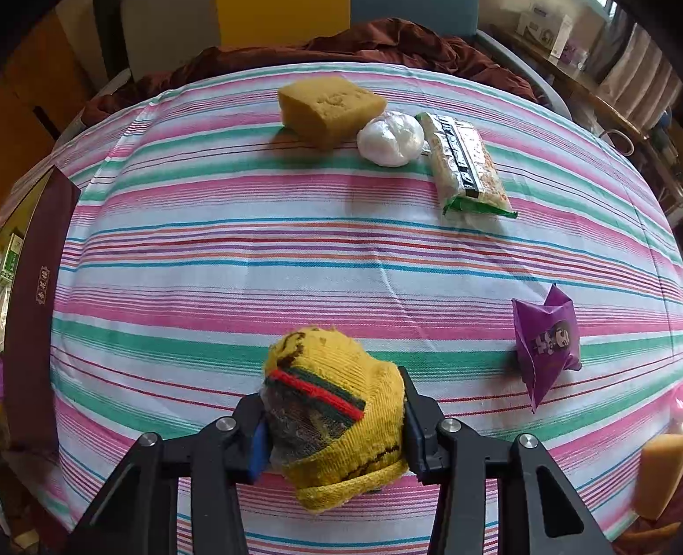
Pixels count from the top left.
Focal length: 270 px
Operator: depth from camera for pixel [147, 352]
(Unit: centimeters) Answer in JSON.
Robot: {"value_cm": 12.1}
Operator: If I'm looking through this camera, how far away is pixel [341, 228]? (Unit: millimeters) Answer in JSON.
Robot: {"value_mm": 155}
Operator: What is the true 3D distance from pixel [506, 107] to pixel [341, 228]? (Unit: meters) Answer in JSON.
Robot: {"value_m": 0.280}
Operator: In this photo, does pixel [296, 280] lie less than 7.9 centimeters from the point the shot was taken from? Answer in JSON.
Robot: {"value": false}
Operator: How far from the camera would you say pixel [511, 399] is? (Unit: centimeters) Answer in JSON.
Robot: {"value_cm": 11.5}
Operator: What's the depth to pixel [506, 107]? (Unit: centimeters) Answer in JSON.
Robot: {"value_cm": 23.4}
